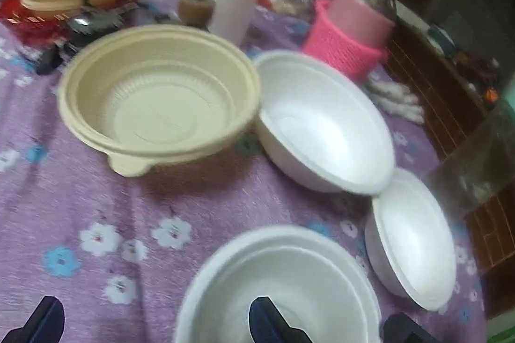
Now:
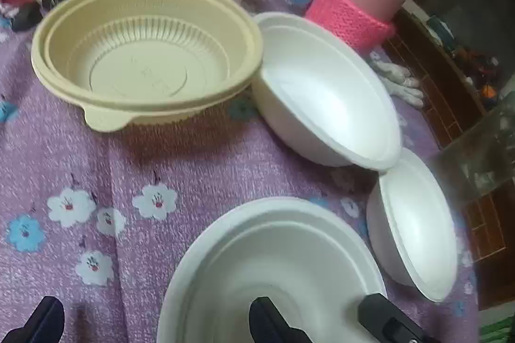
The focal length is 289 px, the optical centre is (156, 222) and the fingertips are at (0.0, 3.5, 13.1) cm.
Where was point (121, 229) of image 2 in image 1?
[143, 257]
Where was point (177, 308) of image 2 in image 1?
[190, 322]
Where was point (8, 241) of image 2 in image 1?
[45, 267]
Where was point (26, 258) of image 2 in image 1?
[62, 282]
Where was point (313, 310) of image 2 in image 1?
[314, 324]
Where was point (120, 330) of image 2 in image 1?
[143, 342]
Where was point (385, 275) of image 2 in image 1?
[381, 290]
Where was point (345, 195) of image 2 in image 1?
[345, 218]
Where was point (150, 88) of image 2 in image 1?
[165, 132]
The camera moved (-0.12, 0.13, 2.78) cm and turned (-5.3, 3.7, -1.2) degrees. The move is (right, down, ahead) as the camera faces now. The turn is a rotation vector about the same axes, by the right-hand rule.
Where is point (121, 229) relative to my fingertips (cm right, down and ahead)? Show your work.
Match in image 1: (143, 257)
Lens distortion: small
Corrected for the turn = (143, 257) rotated by (5.3, -3.7, 1.2) degrees = (124, 230)
Disparity in x = 124 − 121 = 3 px, too small to triangulate
Depth ≈ 15.7 cm
Right of the camera = (x − centre x) × depth ÷ focal length = (121 − 156) × 15.7 ÷ 289 = -1.9 cm
Down from the camera = (y − centre y) × depth ÷ focal length = (229 − 222) × 15.7 ÷ 289 = 0.4 cm
Offset = (right, down, depth) − fingertips = (-1.9, 0.4, 15.7) − (0.0, 3.5, 13.1) = (-1.9, -3.1, 2.6) cm
Would the fingertips close on that exact spot? no
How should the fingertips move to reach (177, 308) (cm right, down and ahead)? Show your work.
Match in image 1: (190, 322)
Lens distortion: too large to triangulate
Depth ≈ 10.7 cm
Right of the camera = (x − centre x) × depth ÷ focal length = (177 − 156) × 10.7 ÷ 289 = 0.8 cm
Down from the camera = (y − centre y) × depth ÷ focal length = (308 − 222) × 10.7 ÷ 289 = 3.2 cm
Offset = (right, down, depth) − fingertips = (0.8, 3.2, 10.7) − (0.0, 3.5, 13.1) = (0.8, -0.3, -2.4) cm
Would the fingertips close on that exact spot? yes
